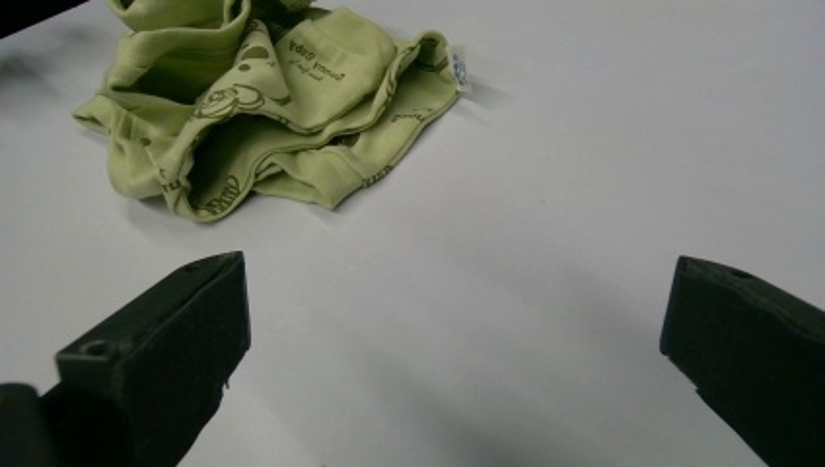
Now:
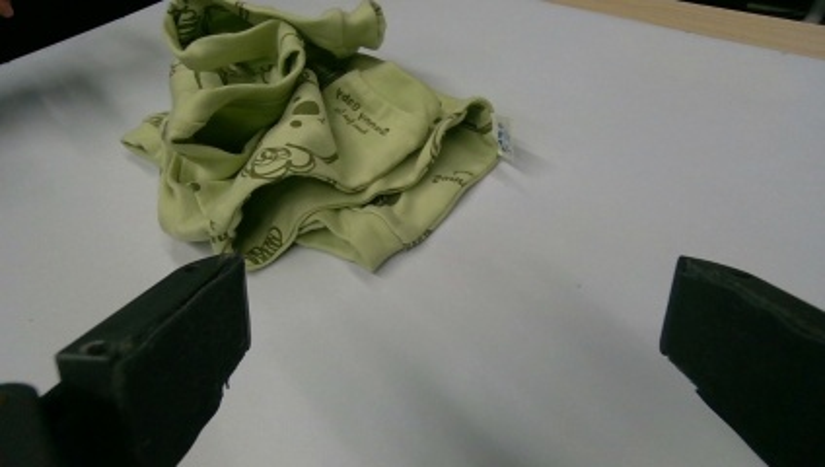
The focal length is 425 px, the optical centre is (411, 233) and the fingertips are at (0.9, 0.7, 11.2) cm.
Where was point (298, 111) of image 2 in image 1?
[247, 56]
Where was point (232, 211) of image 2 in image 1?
[181, 154]
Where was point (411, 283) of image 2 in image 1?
[373, 216]
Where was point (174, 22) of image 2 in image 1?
out of view
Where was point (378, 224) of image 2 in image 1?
[336, 161]
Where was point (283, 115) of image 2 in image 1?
[232, 65]
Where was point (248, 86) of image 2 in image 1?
[190, 30]
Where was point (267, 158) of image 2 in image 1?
[214, 100]
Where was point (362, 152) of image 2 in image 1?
[318, 97]
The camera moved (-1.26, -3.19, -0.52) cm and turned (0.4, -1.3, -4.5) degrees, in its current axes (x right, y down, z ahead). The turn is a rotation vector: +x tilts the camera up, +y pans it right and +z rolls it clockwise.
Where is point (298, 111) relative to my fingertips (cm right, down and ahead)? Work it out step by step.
Same point in image 1: (247, 56)
Lens distortion: small
Corrected for the turn = (247, 56) rotated by (-0.4, 1.3, 4.5) degrees = (273, 49)
Parallax in y = 49 − 111 = -62 px
Pixels from centre = 49 − 233 = -184 px
Depth = (focal length × move down − pixels from centre × move ahead) / parallax = (425 × (-3.19) − (-184) × (-0.52)) / (-62) = (-1355.75 − 95.68) / (-62) = -1451.43 / (-62) = 23.4 cm
Right of the camera = (x − centre x) × depth / focal length = (298 − 411) × 23.4 / 425 = -6.2 cm
Down from the camera = (y − centre y) × depth / focal length = (111 − 233) × 23.4 / 425 = -6.7 cm
Offset = (right, down, depth) − fingertips = (-6.2, -6.7, 23.4) − (0.9, 0.7, 11.2) = (-7.1, -7.4, 12.2) cm
Would the fingertips close on that exact spot? no
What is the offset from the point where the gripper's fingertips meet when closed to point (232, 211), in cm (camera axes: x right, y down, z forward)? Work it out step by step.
Same point in image 1: (181, 154)
Lens distortion: small
Corrected for the turn = (181, 154) rotated by (-0.4, 1.3, 4.5) degrees = (200, 141)
Parallax in y = 141 − 211 = -70 px
Pixels from centre = 141 − 233 = -92 px
Depth = (focal length × move down − pixels from centre × move ahead) / parallax = (425 × (-3.19) − (-92) × (-0.52)) / (-70) = (-1355.75 − 47.84) / (-70) = -1403.59 / (-70) = 20.1 cm
Right of the camera = (x − centre x) × depth / focal length = (232 − 411) × 20.1 / 425 = -8.5 cm
Down from the camera = (y − centre y) × depth / focal length = (211 − 233) × 20.1 / 425 = -1.0 cm
Offset = (right, down, depth) − fingertips = (-8.5, -1.0, 20.1) − (0.9, 0.7, 11.2) = (-9.4, -1.7, 8.9) cm
Would the fingertips close on that exact spot? no
